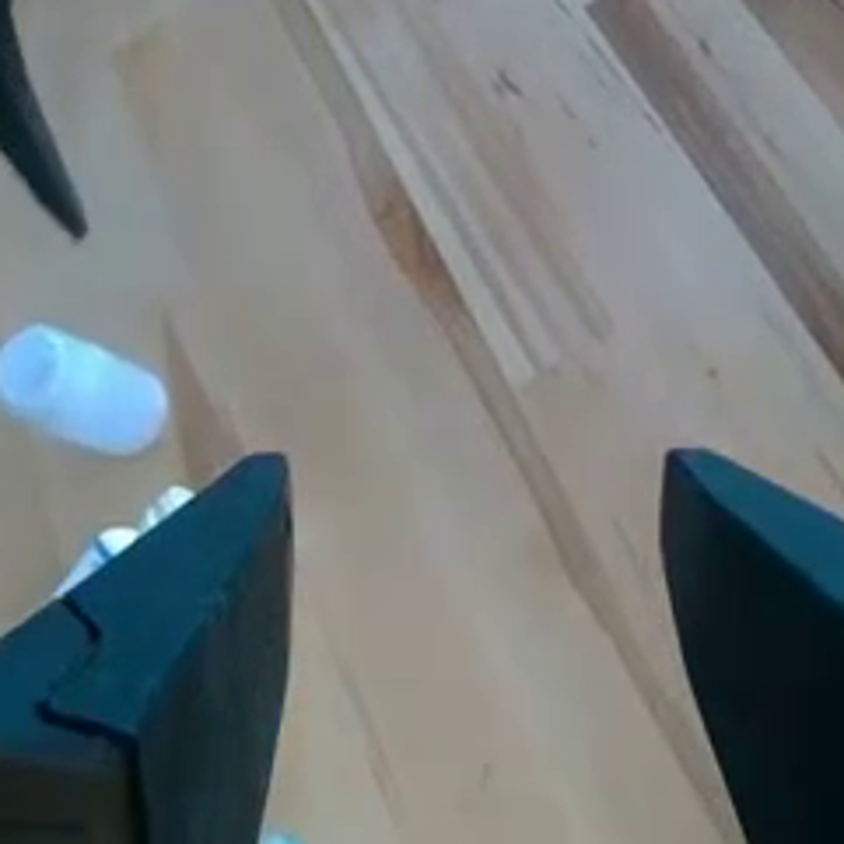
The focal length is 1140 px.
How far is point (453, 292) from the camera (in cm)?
39.0
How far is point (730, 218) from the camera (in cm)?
36.2
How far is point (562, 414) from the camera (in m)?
0.360
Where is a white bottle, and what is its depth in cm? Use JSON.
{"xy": [71, 386], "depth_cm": 36.8}
